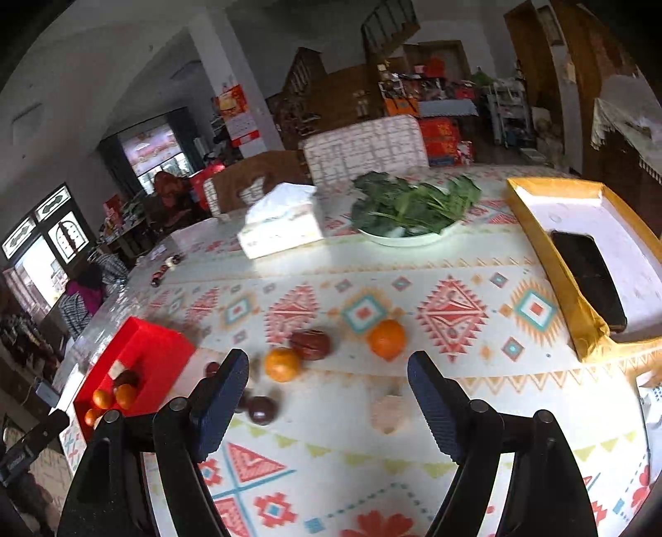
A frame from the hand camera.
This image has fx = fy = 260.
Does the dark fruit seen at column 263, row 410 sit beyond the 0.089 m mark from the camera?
Yes
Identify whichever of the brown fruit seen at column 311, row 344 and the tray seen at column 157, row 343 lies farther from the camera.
The tray
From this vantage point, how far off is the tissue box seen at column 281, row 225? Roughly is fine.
0.40 m
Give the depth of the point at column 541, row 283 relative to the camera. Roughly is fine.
0.20 m
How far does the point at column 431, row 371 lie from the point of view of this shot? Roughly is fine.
0.09 m
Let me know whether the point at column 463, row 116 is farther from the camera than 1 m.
Yes
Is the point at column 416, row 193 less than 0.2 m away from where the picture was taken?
No
